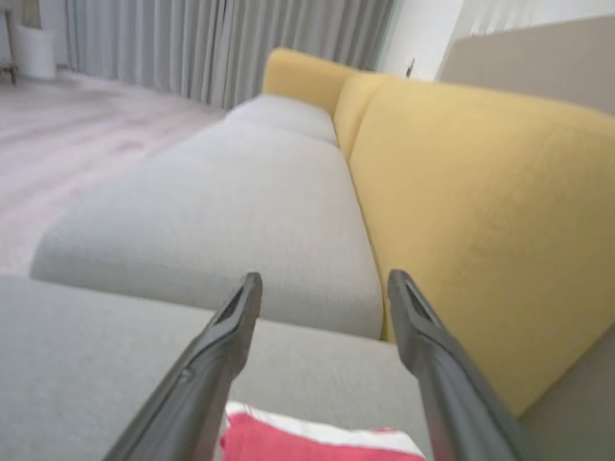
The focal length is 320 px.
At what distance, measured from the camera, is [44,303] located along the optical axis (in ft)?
0.989

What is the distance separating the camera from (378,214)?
75.0 centimetres

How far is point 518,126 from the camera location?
0.396m

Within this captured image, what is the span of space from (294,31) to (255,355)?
3.338 meters

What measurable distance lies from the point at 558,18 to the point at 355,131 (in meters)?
0.831

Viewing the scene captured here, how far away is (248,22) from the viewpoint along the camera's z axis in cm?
301.1

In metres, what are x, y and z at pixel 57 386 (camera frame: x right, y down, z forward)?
(-0.190, 0.118, 0.233)

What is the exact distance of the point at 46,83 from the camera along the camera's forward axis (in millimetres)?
2515

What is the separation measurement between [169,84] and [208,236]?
3298 millimetres

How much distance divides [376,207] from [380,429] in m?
0.584

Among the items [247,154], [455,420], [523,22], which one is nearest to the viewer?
[455,420]

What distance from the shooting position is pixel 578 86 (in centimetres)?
66.6

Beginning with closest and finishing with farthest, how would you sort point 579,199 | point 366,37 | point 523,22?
point 579,199
point 523,22
point 366,37

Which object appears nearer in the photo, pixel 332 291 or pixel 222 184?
pixel 332 291

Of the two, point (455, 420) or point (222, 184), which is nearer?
point (455, 420)

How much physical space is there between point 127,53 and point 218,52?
0.859 m

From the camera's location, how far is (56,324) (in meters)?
0.284

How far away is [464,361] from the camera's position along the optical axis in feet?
0.231

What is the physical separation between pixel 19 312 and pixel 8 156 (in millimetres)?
1497

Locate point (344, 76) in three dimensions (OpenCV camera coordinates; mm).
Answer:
(270, -1117, 2377)

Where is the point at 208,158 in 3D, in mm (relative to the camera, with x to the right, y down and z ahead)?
(-240, -174, 793)

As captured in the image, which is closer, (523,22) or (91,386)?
(91,386)

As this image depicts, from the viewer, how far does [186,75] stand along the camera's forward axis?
3198 mm
